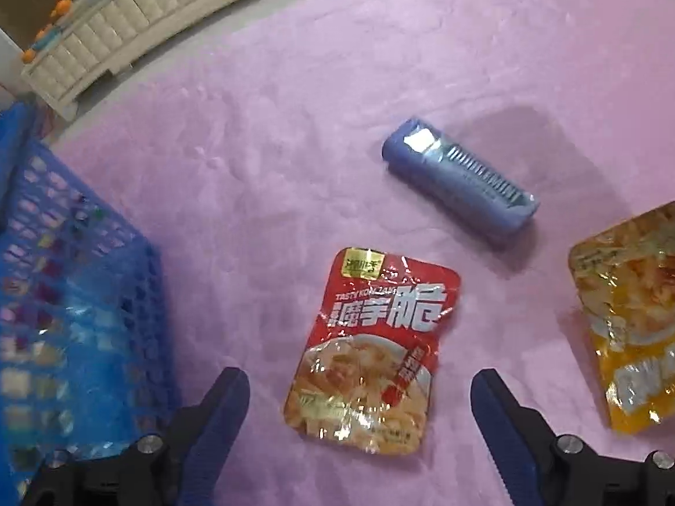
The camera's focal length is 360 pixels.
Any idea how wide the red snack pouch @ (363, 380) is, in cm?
5.4 cm
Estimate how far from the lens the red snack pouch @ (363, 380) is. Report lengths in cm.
14.0 cm
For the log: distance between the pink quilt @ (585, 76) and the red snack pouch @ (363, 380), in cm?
22.6 cm
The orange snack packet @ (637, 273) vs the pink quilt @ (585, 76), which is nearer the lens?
The orange snack packet
